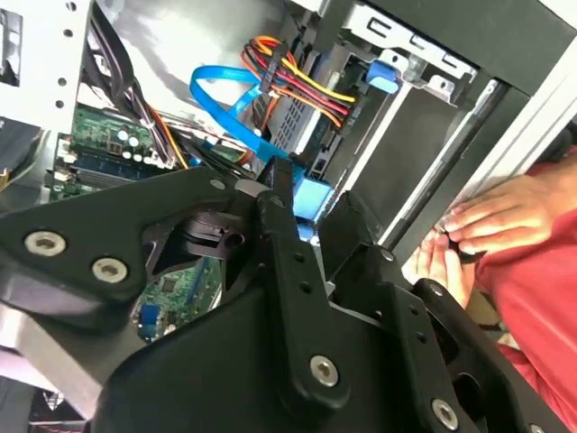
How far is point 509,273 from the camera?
72.3 centimetres

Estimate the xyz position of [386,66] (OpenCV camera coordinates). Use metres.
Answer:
(0.053, -0.080, 0.191)

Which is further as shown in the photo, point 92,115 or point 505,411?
point 92,115

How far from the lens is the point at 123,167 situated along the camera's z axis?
0.318m

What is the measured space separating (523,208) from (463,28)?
0.352 m

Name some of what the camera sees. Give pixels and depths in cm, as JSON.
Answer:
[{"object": "blue bracket", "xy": [311, 193], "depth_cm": 22.4}]

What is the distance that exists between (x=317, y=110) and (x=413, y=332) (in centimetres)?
15.0

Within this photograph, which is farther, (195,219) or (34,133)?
(34,133)

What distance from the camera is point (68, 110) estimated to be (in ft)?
0.520

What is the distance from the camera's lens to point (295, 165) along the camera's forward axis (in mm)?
220

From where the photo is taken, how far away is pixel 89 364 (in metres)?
0.059

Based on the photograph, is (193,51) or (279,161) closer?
(279,161)

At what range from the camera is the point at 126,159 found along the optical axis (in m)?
0.322

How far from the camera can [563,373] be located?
635mm

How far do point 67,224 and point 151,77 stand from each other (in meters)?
0.279

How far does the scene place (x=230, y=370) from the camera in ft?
0.206

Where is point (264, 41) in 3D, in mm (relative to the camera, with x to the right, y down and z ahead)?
(-12, -97, 200)

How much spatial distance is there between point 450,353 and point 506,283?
2.482ft
